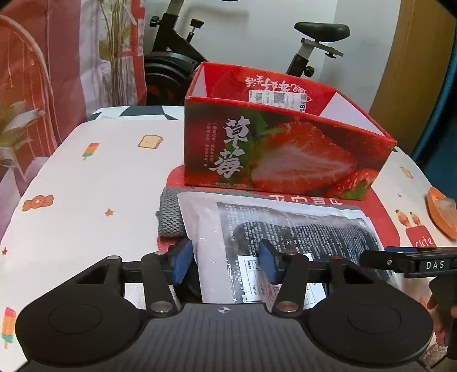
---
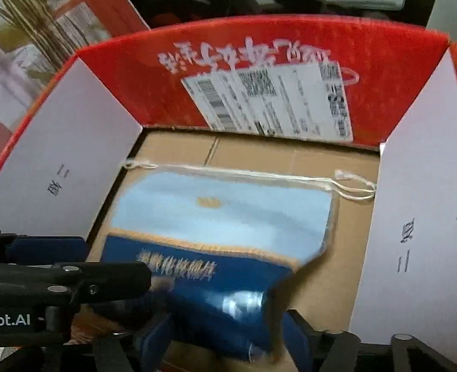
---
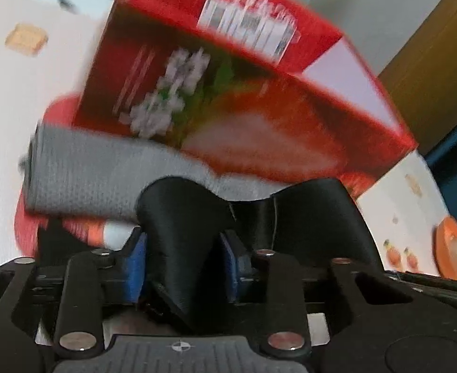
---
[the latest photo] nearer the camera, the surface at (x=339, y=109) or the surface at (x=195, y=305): the surface at (x=195, y=305)
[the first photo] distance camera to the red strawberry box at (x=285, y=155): 25.8 centimeters
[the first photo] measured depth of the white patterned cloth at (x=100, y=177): 28.6 centimeters
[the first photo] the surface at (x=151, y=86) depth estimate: 81.3 centimeters
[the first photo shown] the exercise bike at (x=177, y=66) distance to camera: 75.6 centimeters
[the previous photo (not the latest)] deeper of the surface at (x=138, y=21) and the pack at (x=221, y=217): the surface at (x=138, y=21)
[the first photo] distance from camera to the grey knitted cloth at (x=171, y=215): 22.3 centimeters
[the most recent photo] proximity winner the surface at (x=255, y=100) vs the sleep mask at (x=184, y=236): the sleep mask at (x=184, y=236)
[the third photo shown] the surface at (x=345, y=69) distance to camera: 43.2 centimeters
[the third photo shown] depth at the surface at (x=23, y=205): 21.0 centimeters
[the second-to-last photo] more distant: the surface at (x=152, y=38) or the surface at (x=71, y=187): the surface at (x=71, y=187)
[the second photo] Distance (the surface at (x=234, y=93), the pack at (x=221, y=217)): 10.2 centimeters
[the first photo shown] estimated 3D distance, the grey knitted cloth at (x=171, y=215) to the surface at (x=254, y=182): 12.4 centimeters
